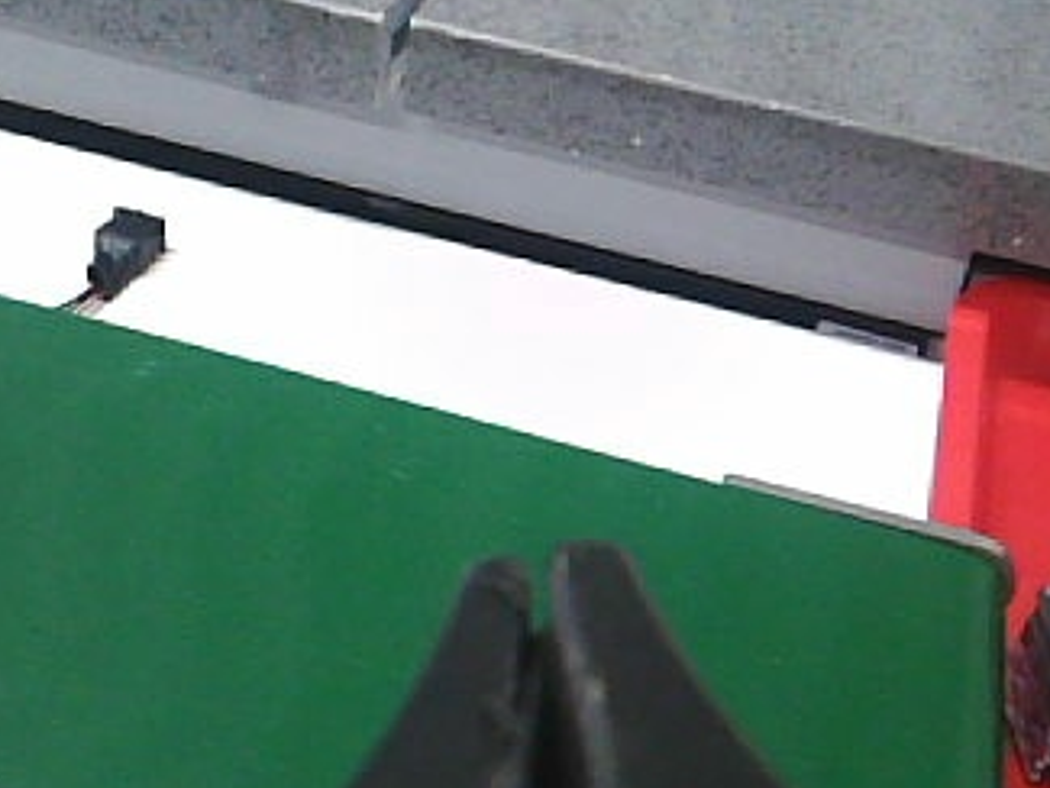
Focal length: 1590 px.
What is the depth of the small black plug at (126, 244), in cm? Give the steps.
Actual size ≈ 3.4 cm
Endpoints: (92, 278), (154, 217)
Size in the image = sqrt((154 - 92)^2 + (278 - 217)^2) = 87 px
Depth = focal length * actual size / size in the image = 1590 * 3.4 / 87 = 62.1 cm
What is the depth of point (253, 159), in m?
0.647
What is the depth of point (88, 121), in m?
0.659
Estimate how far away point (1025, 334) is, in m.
0.586
